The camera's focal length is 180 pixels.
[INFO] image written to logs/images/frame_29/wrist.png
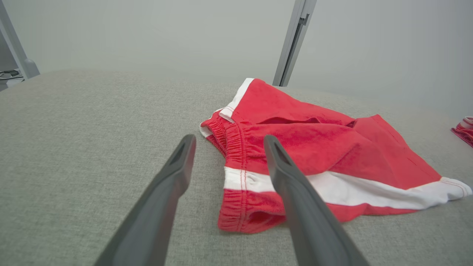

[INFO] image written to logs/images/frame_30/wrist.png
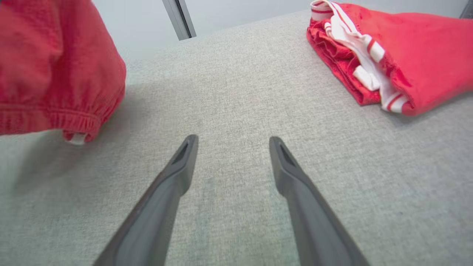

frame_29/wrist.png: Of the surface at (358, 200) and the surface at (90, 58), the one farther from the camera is the surface at (90, 58).
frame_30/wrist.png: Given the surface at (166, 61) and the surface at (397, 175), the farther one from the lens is the surface at (166, 61).
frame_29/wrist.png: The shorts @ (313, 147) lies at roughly 18.3 cm from the camera.
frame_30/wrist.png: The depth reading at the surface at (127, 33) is 59.9 cm.
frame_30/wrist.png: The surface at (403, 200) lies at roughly 10.2 cm from the camera.
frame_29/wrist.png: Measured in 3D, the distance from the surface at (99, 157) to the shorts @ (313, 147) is 22.7 cm.
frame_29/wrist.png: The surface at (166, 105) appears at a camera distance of 28.5 cm.
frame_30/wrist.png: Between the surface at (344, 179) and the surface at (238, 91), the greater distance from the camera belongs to the surface at (238, 91).
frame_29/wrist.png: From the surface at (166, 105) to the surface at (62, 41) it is 69.0 cm.
